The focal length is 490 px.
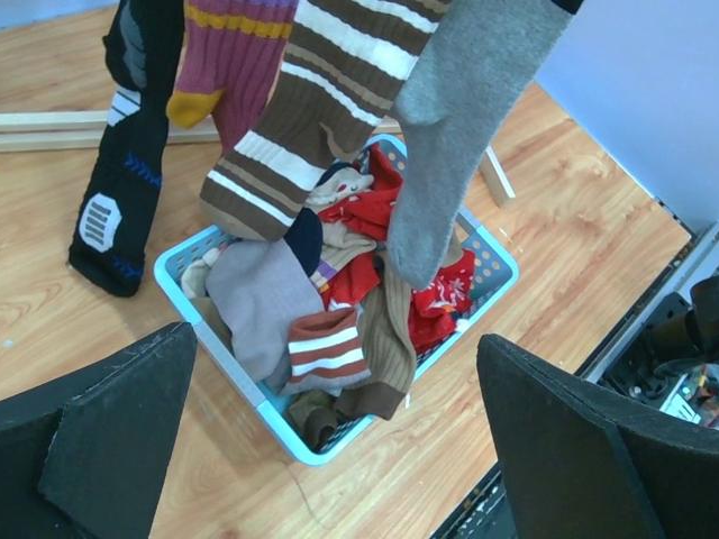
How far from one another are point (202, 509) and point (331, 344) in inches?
6.79

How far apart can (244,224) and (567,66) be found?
2.295ft

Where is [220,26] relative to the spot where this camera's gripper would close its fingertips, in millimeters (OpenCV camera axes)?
(-75, -165, 136)

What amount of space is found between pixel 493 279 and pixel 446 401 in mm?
136

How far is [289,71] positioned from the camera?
29.8 centimetres

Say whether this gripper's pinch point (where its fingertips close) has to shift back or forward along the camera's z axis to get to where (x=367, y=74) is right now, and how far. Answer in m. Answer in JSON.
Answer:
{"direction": "forward", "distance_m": 0.134}

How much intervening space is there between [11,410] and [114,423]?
0.021 meters

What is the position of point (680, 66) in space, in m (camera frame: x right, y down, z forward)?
(0.465, -0.294, 0.722)

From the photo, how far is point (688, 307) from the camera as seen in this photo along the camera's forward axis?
0.659 metres

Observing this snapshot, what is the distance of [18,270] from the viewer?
0.420 metres

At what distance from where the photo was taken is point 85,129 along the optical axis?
0.482 meters

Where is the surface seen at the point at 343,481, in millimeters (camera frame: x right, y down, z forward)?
(-15, 190, 431)

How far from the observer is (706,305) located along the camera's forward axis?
525 millimetres

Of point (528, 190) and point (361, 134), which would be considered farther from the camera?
point (528, 190)

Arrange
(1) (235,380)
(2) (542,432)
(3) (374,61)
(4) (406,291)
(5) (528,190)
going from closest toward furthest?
(2) (542,432) → (3) (374,61) → (1) (235,380) → (4) (406,291) → (5) (528,190)

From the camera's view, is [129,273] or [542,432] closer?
[542,432]

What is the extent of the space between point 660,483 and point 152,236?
1.584 ft

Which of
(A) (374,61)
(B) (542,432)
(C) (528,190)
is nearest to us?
(B) (542,432)

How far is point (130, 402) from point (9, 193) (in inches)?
18.22

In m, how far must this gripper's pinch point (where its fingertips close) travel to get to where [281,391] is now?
0.265

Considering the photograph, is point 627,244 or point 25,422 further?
point 627,244

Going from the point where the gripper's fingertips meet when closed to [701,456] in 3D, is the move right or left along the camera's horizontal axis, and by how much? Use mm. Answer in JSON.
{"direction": "right", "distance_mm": 48}

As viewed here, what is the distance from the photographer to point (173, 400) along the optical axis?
0.420 ft

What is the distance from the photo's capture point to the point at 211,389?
0.429 m

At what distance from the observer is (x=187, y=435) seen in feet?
1.332

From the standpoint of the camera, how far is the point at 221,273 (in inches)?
16.36

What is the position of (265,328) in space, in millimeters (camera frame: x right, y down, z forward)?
(-73, 46, 373)
